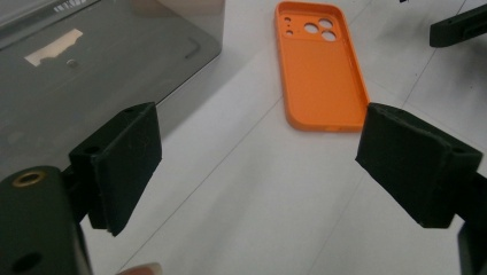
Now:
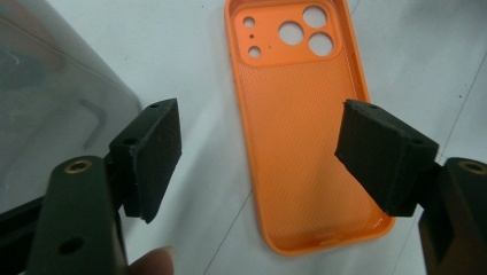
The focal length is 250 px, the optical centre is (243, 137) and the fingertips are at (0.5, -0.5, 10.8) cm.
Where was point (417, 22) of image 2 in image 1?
[388, 37]
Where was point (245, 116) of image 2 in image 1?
[282, 57]
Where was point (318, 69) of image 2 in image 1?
[327, 45]
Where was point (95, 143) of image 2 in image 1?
[194, 57]
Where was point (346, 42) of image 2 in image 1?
[344, 36]
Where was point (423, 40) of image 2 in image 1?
[391, 45]
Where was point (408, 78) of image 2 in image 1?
[382, 61]
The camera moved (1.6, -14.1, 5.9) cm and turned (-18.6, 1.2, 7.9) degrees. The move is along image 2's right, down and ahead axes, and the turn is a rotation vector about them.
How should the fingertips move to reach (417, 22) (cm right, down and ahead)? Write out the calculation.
In image 1: (388, 37)
Lens distortion: small
With the camera's turn undone = (388, 37) rotated by (18.6, -1.2, -7.9) degrees = (389, -99)
Shift in y = -99 − 22 = -121 px
Pixels from centre = -99 − 137 = -236 px
Depth = (focal length × move down − pixels from centre × move ahead) ÷ shift = (250 × (-14.1) − (-236) × 5.9) ÷ (-121) = (-3525 − (-1392.4)) ÷ (-121) = -2132.6 ÷ (-121) = 17.6 cm
Right of the camera ≈ 12.4 cm
Down from the camera ≈ -8.2 cm
Offset = (right, down, depth) − fingertips = (12.4, -8.2, 17.6) − (0.5, -0.5, 10.8) = (11.9, -7.7, 6.8) cm
Is that point where the fingertips would close? no
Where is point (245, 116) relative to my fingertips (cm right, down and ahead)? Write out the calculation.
In image 1: (282, 57)
Lens distortion: small
With the camera's turn undone = (282, 57) rotated by (18.6, -1.2, -7.9) degrees = (264, -52)
Shift in y = -52 − 116 = -168 px
Pixels from centre = -52 − 137 = -189 px
Depth = (focal length × move down − pixels from centre × move ahead) ÷ shift = (250 × (-14.1) − (-189) × 5.9) ÷ (-168) = (-3525 − (-1115.1)) ÷ (-168) = -2409.9 ÷ (-168) = 14.3 cm
Right of the camera = (x − centre x) × depth ÷ focal length = (245 − 243) × 14.3 ÷ 250 = 0.1 cm
Down from the camera = (y − centre y) × depth ÷ focal length = (116 − 137) × 14.3 ÷ 250 = -1.2 cm
Offset = (right, down, depth) − fingertips = (0.1, -1.2, 14.3) − (0.5, -0.5, 10.8) = (-0.4, -0.7, 3.5) cm
Is that point where the fingertips would close? no
